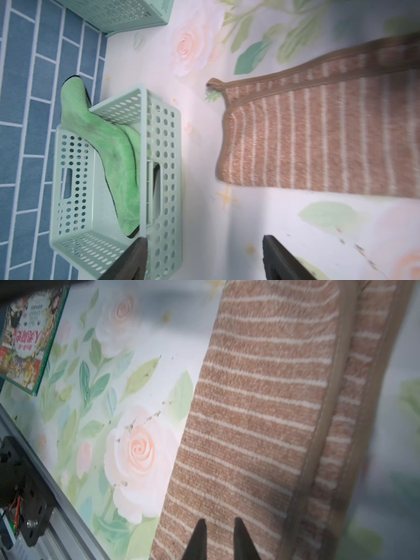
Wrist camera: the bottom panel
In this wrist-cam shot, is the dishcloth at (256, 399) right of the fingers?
yes
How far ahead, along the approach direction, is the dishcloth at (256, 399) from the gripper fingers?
3.0 in
